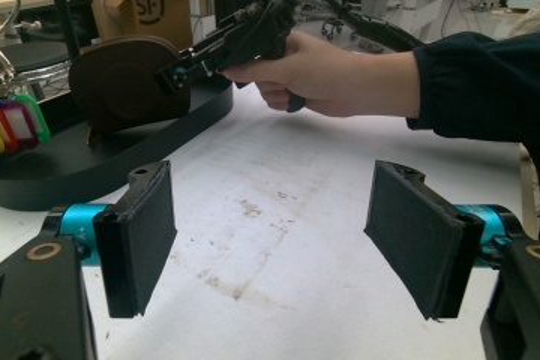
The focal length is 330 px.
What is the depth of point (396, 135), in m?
0.342
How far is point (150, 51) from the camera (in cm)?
29.2
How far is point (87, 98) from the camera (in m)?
0.309
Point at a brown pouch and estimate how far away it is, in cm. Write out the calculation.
Pixel: (122, 101)
Edge pixels: (118, 38), (138, 125)
Size in the image = sqrt((138 - 118)^2 + (125 - 38)^2) = 89 px
True size ≈ 8.5 cm
Depth = focal length * true size / size in the image = 330 * 8.5 / 89 = 31.5 cm
